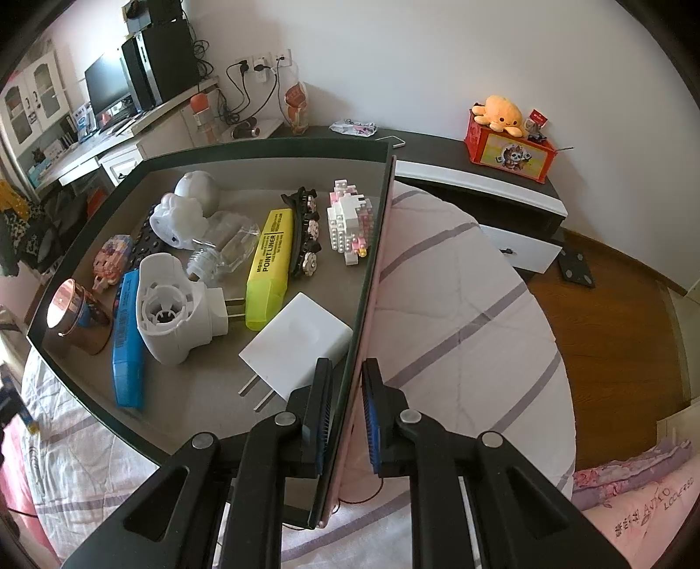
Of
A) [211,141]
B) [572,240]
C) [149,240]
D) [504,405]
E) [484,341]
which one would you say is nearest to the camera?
[504,405]

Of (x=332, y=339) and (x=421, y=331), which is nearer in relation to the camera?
(x=332, y=339)

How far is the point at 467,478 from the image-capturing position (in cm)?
6.2

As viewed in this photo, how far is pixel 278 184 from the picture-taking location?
8.87 inches

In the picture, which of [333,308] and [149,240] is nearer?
[333,308]

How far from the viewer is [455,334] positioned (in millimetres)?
153

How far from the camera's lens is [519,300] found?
163mm

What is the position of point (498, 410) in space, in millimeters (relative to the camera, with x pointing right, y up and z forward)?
(88, -63, 126)

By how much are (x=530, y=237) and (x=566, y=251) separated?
1.895 feet

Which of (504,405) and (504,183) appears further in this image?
(504,183)

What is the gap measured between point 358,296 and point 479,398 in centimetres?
9.6

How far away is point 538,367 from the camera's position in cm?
13.7

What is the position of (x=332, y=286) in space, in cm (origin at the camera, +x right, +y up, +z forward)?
(-0.8, 0.8, 17.3)

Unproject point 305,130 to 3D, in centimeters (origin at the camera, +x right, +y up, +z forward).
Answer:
(-16.4, 70.7, 95.9)

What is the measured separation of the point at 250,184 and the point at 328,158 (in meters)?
0.083

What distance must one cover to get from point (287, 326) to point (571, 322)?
1.284 meters

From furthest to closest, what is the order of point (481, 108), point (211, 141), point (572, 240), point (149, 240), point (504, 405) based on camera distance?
point (572, 240)
point (211, 141)
point (481, 108)
point (149, 240)
point (504, 405)

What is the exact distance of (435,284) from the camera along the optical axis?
0.172 m

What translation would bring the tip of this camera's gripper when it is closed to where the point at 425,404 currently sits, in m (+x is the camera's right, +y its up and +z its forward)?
(0.043, -0.020, 0.004)

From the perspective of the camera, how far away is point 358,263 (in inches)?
7.11

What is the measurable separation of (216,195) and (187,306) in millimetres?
124

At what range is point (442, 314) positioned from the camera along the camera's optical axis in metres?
0.161

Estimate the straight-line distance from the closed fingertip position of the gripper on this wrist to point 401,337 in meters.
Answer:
0.043

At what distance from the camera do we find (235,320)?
16.0cm

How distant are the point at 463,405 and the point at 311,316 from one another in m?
0.096

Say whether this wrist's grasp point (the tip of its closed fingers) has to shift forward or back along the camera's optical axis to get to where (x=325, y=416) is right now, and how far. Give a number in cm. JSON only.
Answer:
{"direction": "back", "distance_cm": 4.5}

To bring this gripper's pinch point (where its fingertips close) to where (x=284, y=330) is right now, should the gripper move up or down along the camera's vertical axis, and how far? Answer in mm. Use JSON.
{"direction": "up", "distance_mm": 21}
